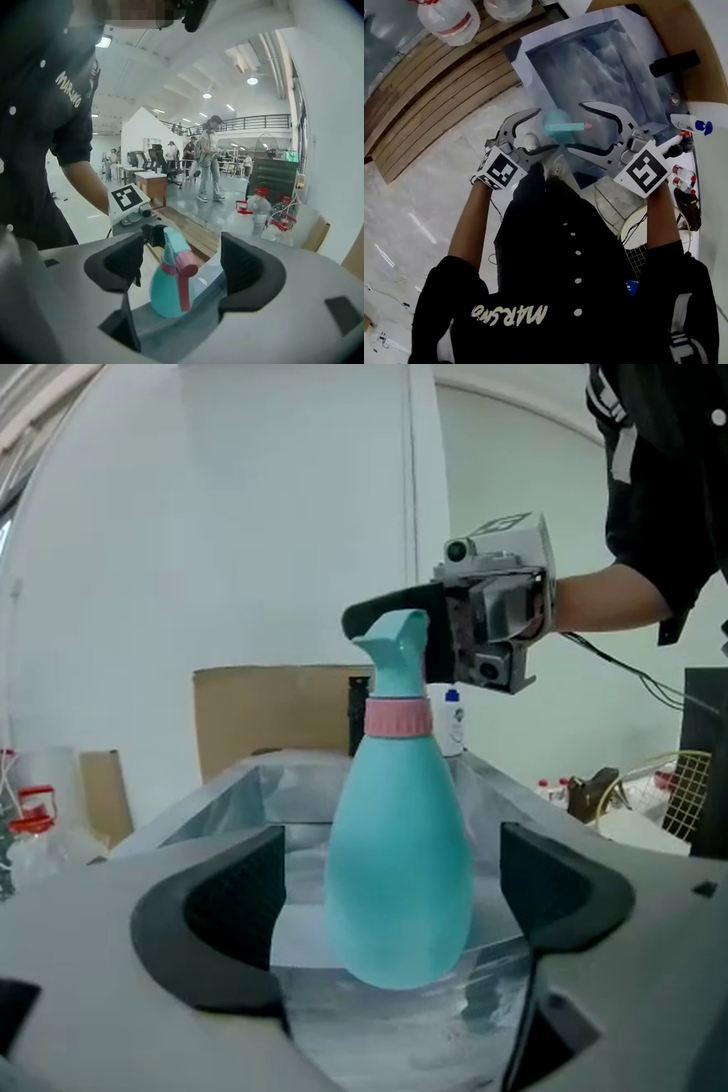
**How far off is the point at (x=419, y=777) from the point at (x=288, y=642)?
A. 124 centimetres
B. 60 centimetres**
B.

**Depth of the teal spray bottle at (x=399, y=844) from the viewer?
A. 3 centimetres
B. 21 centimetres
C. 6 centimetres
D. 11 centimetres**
D.

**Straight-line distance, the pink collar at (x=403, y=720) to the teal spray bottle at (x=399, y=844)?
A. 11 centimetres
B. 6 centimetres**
B.

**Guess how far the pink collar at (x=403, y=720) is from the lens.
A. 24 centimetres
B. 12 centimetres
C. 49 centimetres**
B.

